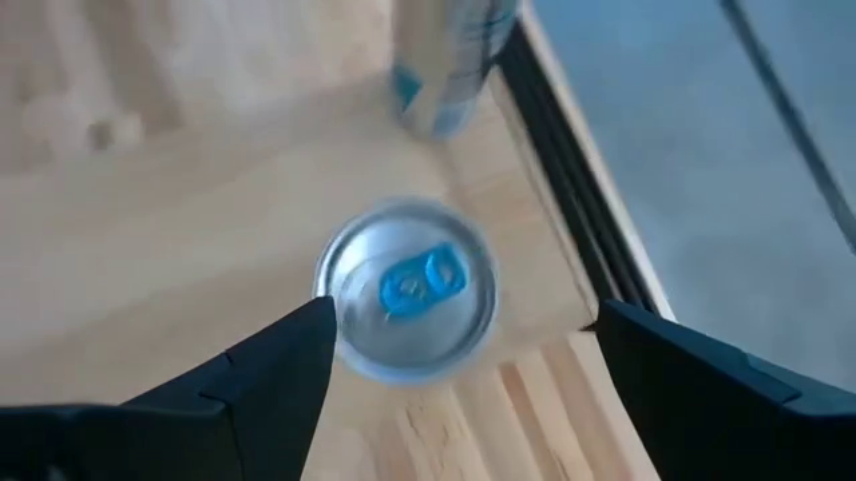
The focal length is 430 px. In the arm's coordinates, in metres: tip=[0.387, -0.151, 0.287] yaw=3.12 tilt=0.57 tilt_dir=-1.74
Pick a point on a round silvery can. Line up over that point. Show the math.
Round silvery can: at (407, 289)
Where the gripper would land: (467, 315)
Error right in the image ≈ -0.017 m
Error up in the image ≈ 0.008 m
Image right, in the arm's axes = (cos(yaw), sin(yaw)) = (cos(3.12), sin(3.12)) = (-1.000, 0.022)
Image up, in the arm's axes = (-sin(yaw), cos(yaw)) = (-0.022, -1.000)
Move = error right · image right + error up · image up = -0.017 · (-1.000, 0.022) + 0.008 · (-0.022, -1.000) = (0.017, -0.008) m
Goal = tip + move = (0.387, -0.151) + (0.017, -0.008) = (0.404, -0.159) m
Distance to move = √(0.017² + (-0.008)²) = 0.019 m
Lined up to begin with (within 0.02 m)? 0.019 < 0.02, so yes
